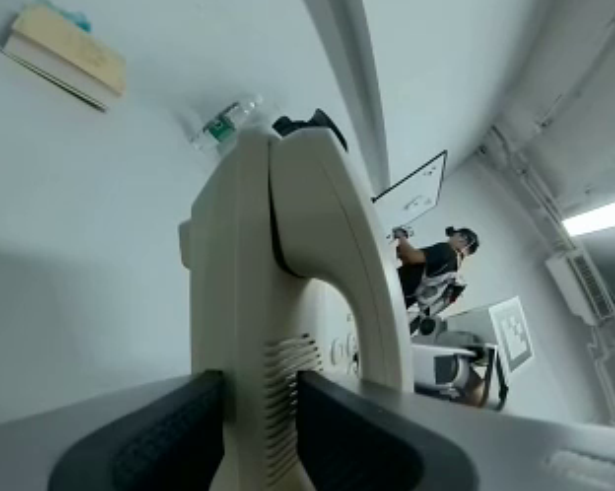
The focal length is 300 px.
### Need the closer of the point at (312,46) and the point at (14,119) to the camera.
point at (14,119)

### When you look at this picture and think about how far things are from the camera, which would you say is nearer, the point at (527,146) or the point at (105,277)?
point at (105,277)

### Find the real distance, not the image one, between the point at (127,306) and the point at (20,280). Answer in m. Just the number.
0.121

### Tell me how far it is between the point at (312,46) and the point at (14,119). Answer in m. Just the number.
1.202

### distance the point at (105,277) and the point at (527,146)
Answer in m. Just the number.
4.141

